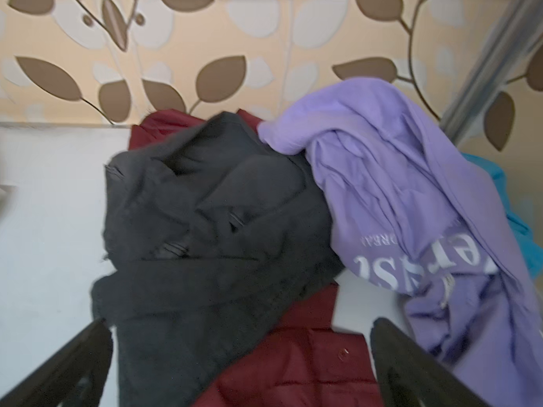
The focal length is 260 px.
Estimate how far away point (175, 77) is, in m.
0.476
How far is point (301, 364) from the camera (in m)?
0.242
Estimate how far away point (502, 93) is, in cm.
40.7
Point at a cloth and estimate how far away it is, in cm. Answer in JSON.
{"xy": [218, 220], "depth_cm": 31.3}
